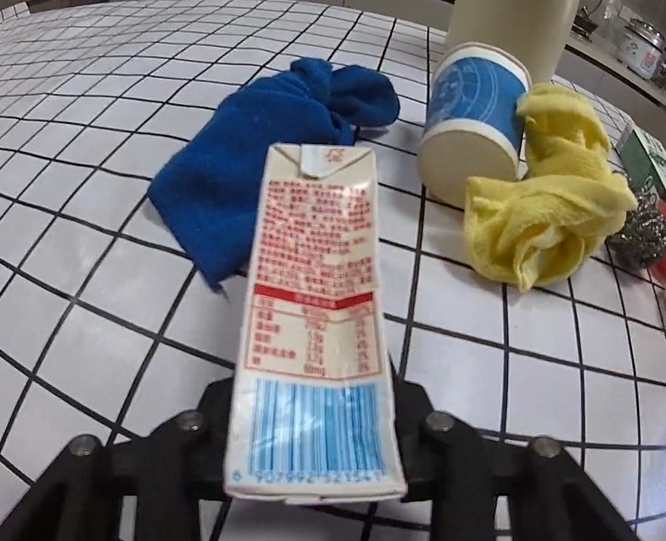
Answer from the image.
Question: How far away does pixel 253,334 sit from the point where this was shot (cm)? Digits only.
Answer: 8.3

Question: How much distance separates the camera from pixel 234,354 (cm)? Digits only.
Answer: 12.2

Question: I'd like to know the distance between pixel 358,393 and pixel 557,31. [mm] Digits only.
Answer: 374

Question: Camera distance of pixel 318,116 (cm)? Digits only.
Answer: 15.6

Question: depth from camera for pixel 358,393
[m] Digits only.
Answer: 0.079

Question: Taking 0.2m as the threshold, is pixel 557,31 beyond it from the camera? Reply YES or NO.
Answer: YES

